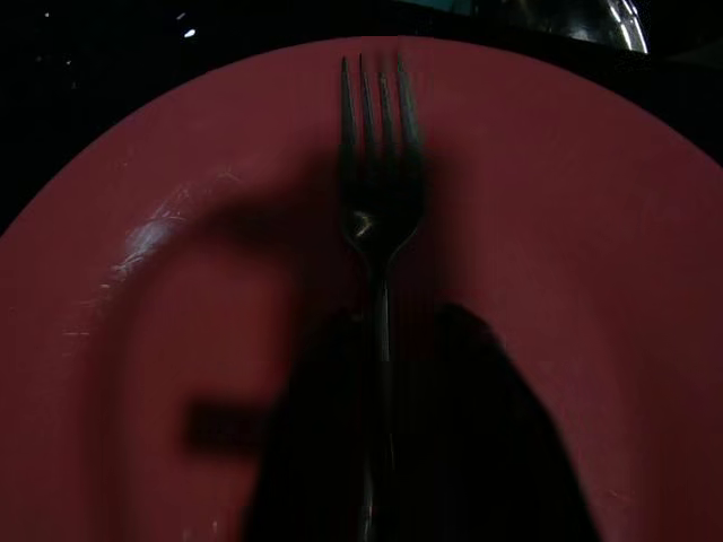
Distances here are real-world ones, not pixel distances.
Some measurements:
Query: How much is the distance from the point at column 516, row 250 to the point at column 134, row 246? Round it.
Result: 10 centimeters
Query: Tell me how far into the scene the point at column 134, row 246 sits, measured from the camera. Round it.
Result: 12 centimeters
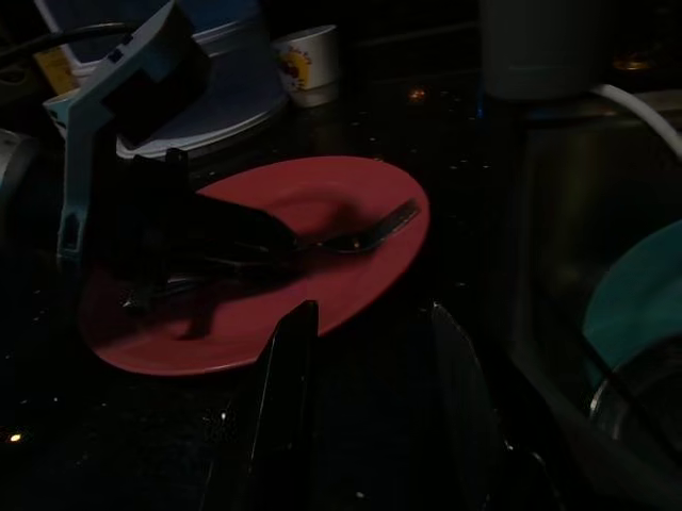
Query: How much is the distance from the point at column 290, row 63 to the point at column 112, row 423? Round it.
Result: 47 centimeters
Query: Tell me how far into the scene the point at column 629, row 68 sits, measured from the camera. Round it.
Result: 42 centimeters
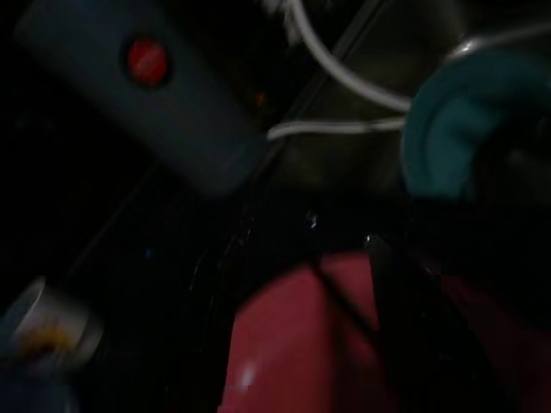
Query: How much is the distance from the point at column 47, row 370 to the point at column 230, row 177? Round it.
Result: 26 centimeters
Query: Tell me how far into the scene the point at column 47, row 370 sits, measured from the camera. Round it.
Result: 34 centimeters
